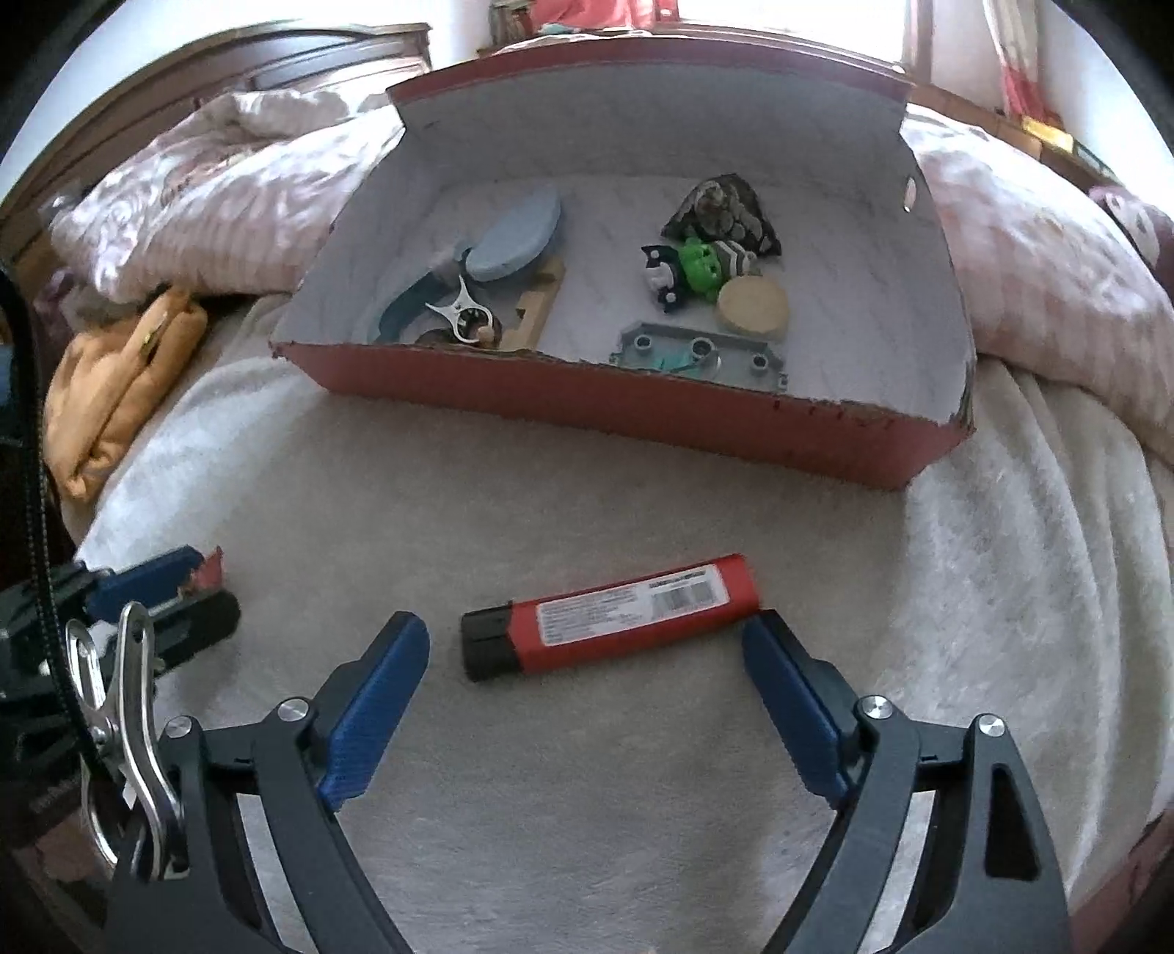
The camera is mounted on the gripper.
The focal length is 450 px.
[request] What's the distance from my viewpoint to the white fleece blanket located at (629, 806)? Report lengths in centimetres.
[reply] 9.3 cm
[request] Width of the red lighter please. Report lengths in centimetres.
[reply] 1.8 cm
